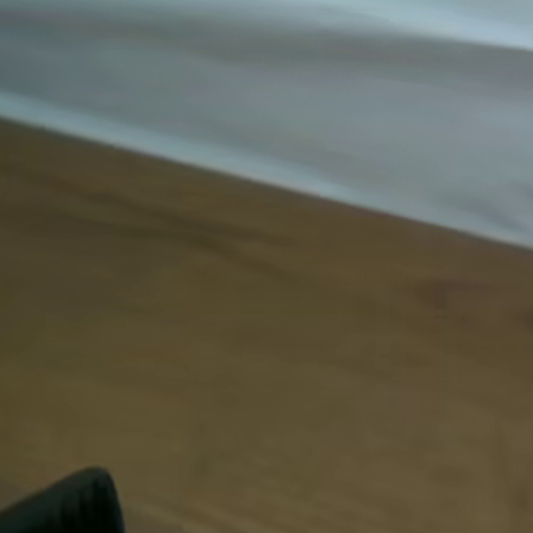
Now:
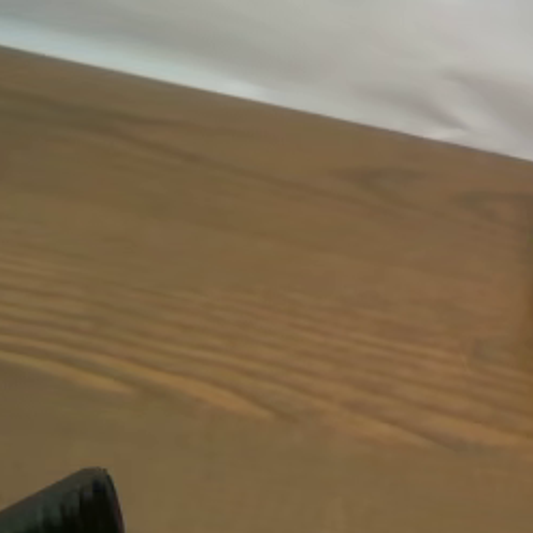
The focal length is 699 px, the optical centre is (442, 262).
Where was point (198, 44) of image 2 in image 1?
[291, 151]
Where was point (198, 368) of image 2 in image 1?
[278, 514]
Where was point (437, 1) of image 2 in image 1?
[508, 123]
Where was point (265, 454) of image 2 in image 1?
out of view
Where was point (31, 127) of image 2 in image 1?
[147, 246]
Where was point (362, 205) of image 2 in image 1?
[428, 327]
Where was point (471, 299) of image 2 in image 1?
[519, 438]
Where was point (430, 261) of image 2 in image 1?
[486, 393]
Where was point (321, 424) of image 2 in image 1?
out of view
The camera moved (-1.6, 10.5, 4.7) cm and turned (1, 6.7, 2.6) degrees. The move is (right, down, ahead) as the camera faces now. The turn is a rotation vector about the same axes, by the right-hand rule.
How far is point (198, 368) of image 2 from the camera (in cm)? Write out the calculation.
Match in image 1: (278, 514)
Lens distortion: small
With the camera's turn undone = (278, 514) rotated by (-1, -6.7, -2.6) degrees = (200, 546)
Disparity in y = 546 − 368 = 178 px
Pixels from centre = 546 − 262 = 284 px
Depth = (focal length × move down − pixels from centre × move ahead) / disparity = (699 × 10.5 − 284 × 4.7) / 178 = (7339.5 − 1334.8) / 178 = 6004.7 / 178 = 33.7 cm
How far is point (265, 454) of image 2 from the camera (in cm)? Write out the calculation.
Match in image 1: out of view, so can't triangulate
Estimated depth ≈ 29.7 cm
